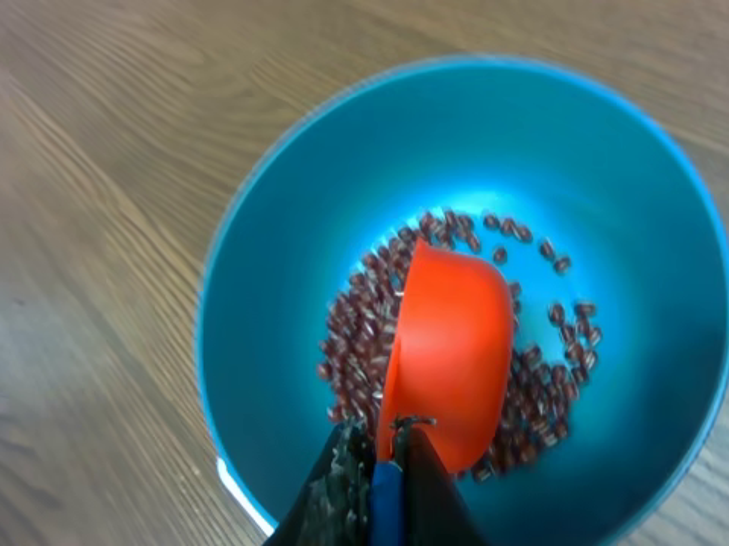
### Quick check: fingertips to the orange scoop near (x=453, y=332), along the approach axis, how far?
It's 3.1 cm.

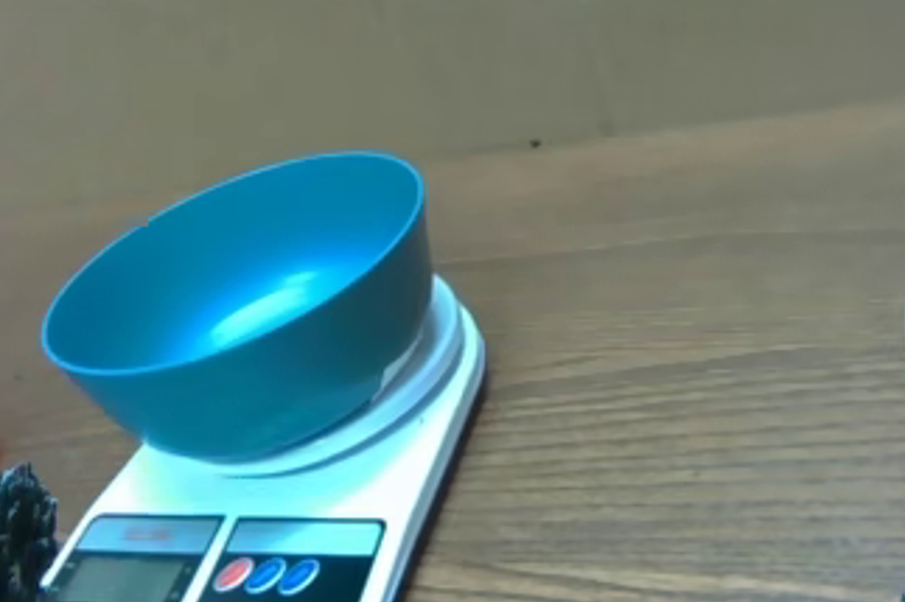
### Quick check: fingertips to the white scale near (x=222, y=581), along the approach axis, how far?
It's 17.1 cm.

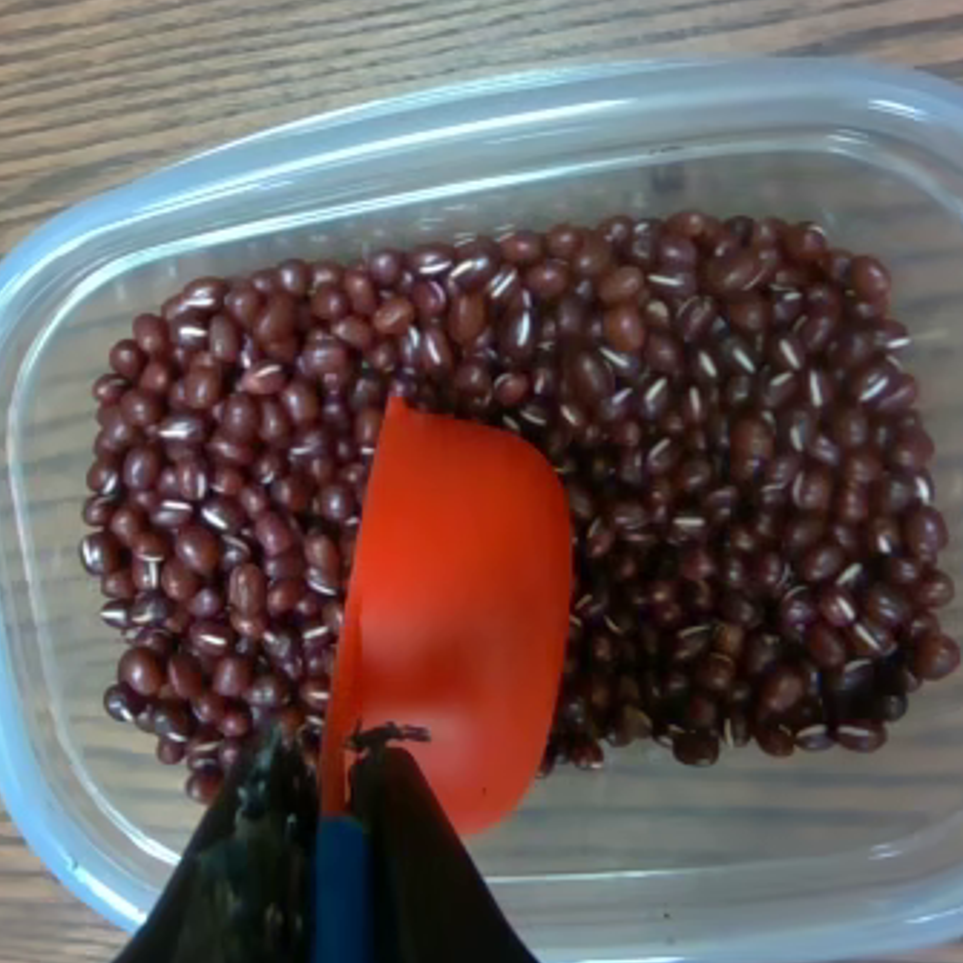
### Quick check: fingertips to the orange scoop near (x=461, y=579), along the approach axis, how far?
It's 2.7 cm.

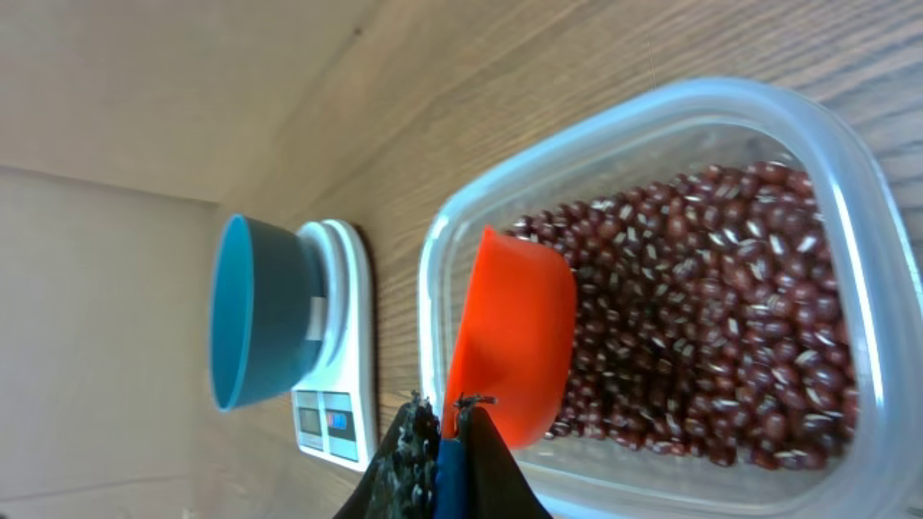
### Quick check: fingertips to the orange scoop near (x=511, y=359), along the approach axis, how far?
It's 2.6 cm.

